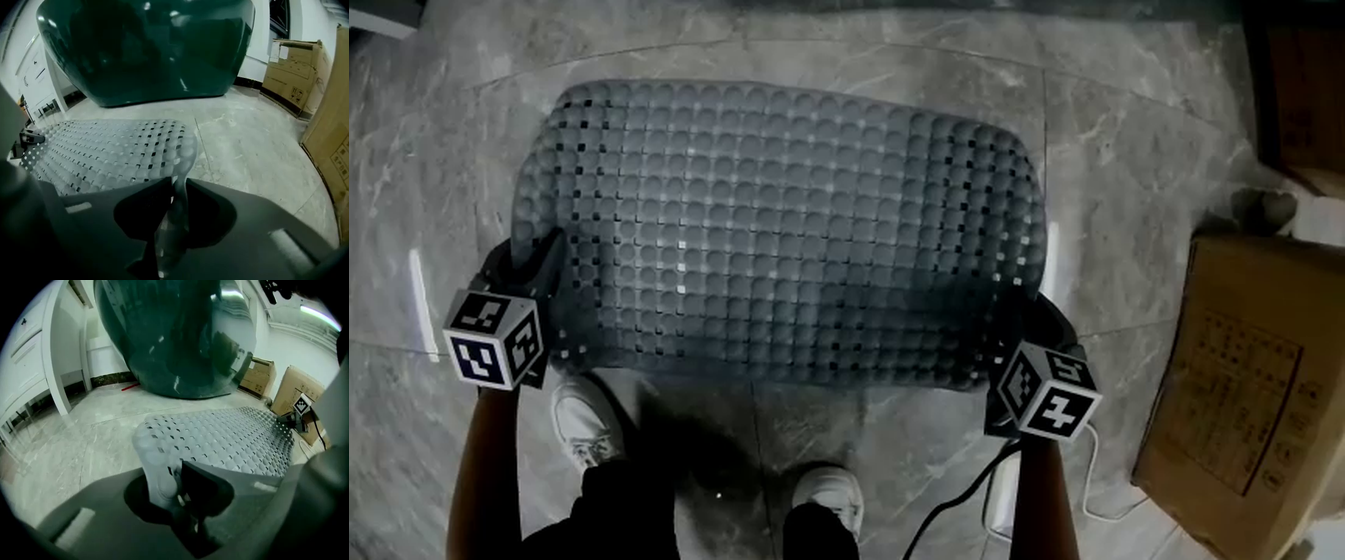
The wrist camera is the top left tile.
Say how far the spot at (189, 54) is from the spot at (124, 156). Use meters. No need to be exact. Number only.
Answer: 0.36
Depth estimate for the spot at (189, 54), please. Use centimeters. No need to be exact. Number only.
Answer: 24
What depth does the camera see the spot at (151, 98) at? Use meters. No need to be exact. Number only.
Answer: 0.37
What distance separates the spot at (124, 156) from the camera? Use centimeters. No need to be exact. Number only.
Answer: 16
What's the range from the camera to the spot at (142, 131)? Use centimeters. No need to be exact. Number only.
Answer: 21
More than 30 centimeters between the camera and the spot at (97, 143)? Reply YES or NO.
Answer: NO
